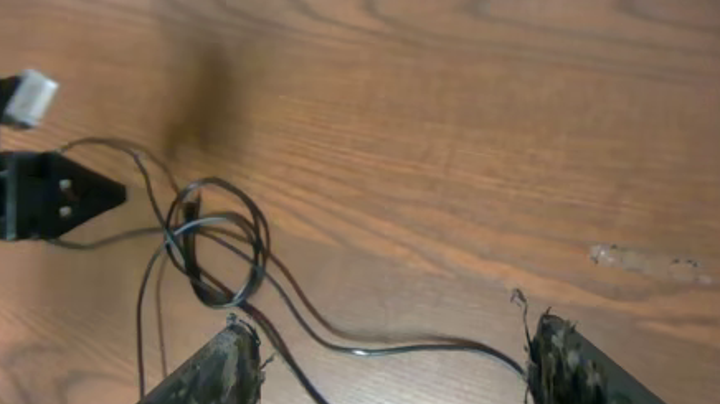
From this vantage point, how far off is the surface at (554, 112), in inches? approx. 17 in
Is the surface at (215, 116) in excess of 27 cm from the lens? yes
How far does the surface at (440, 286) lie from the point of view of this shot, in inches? approx. 17 in
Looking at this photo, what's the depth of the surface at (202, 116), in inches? approx. 23 in
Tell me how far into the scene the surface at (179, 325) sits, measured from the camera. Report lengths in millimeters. approx. 534 mm
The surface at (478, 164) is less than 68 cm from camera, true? yes
